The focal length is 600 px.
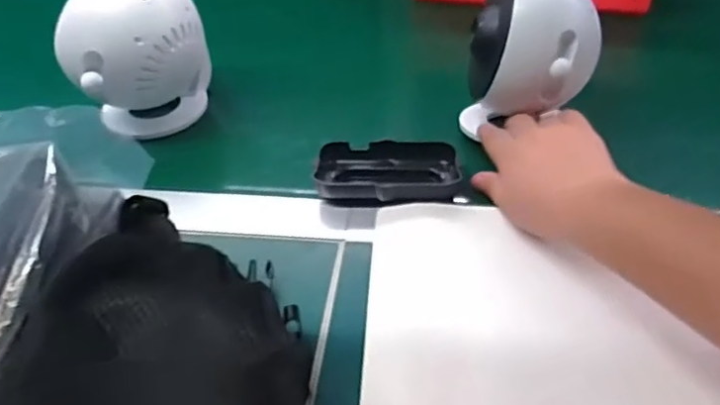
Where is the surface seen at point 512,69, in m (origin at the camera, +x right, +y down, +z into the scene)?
(0.111, -0.096, 0.422)

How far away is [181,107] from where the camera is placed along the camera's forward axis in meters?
0.56

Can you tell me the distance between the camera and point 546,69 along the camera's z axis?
417mm

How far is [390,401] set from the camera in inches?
13.37

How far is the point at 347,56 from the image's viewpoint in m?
0.85

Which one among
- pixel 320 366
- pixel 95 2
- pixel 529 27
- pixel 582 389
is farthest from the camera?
pixel 95 2

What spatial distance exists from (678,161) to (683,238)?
0.70m

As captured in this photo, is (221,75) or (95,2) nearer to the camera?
(95,2)

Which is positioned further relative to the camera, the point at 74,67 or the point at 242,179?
the point at 242,179

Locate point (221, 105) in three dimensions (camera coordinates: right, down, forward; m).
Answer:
(-0.207, -0.147, 0.900)

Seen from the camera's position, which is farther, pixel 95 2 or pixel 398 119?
pixel 398 119

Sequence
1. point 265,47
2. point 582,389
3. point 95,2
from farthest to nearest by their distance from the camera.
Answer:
point 265,47, point 95,2, point 582,389

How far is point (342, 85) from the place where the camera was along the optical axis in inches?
34.48

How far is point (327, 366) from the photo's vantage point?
359 millimetres

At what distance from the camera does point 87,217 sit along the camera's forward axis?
14.50 inches

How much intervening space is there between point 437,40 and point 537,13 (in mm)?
392

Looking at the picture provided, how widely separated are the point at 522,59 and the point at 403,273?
0.17 m

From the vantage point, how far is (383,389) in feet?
1.13

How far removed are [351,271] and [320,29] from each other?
0.53 metres

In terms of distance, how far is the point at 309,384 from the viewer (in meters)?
0.35

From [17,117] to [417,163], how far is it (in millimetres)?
275

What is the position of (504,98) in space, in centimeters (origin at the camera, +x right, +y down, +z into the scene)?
(11.0, -7.9, 44.2)

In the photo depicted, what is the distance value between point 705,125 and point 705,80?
67mm
